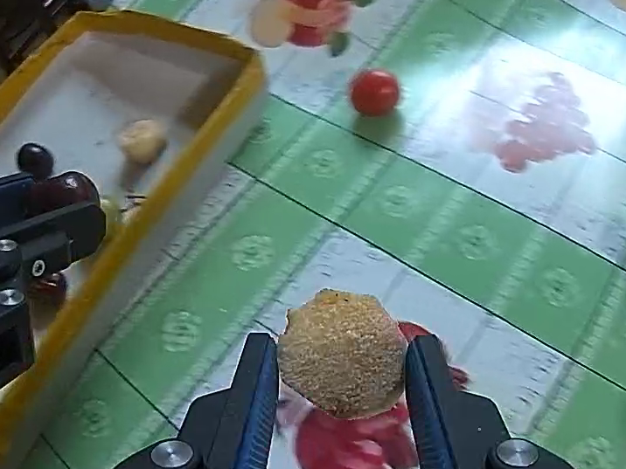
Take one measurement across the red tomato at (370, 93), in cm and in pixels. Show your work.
True size ≈ 3.2 cm
Endpoints: (348, 93), (401, 93)
Apparent size = 401 - 348 = 53 px
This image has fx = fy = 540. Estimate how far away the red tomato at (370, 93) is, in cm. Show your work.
Distance from the camera = focal length · true size / apparent size = 540 · 3.2 / 53 = 32.6 cm
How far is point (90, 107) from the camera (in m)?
0.357
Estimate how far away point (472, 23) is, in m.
0.363
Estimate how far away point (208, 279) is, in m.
0.285
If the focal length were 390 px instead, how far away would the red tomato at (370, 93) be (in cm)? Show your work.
Distance from the camera = focal length · true size / apparent size = 390 · 3.2 / 53 = 23.5 cm
